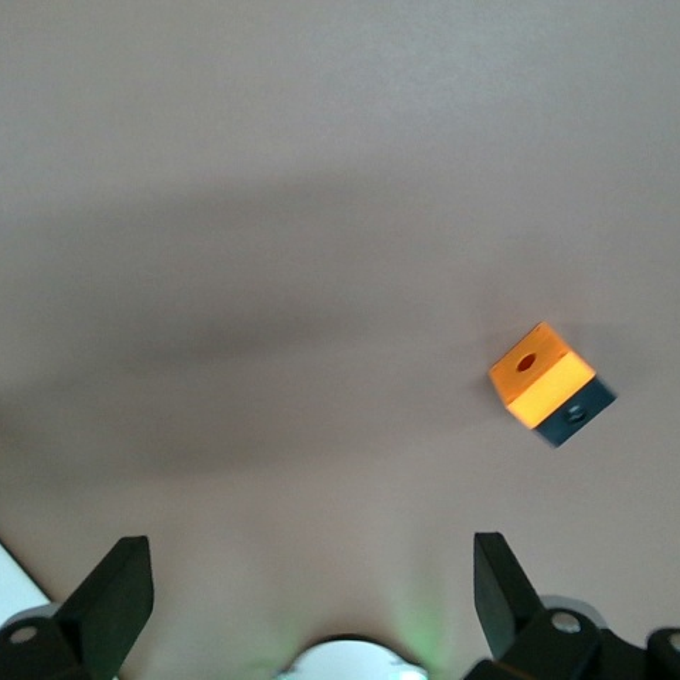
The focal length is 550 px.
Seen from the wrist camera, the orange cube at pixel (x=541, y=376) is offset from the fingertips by 0.18 m right.
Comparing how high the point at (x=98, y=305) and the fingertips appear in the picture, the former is higher.
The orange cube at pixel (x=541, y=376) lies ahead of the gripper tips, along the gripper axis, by 0.30 m.
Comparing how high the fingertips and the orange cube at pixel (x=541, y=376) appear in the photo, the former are lower.
